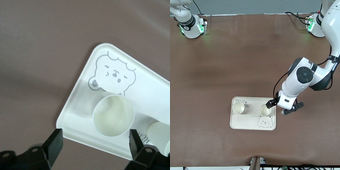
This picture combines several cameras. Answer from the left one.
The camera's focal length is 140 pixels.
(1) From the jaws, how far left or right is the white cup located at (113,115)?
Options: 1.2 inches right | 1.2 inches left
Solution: 1.2 inches right
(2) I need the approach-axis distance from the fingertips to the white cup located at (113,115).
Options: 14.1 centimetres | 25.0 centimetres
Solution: 14.1 centimetres
